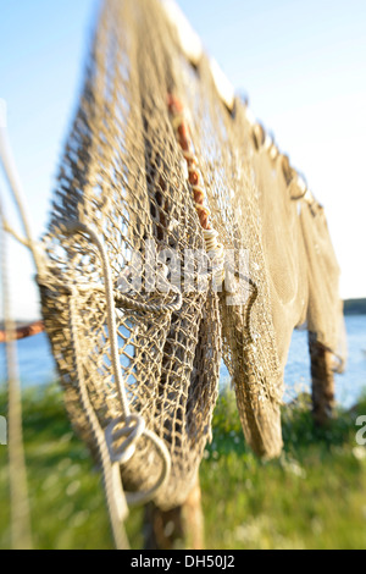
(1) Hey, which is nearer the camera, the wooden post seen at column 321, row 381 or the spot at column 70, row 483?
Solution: the spot at column 70, row 483
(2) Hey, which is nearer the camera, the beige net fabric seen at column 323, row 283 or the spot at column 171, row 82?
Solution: the spot at column 171, row 82
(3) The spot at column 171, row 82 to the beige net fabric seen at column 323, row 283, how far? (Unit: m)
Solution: 1.61 m
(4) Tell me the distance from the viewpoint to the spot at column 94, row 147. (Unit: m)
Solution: 1.29 m
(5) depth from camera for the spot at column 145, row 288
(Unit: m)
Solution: 1.48 m
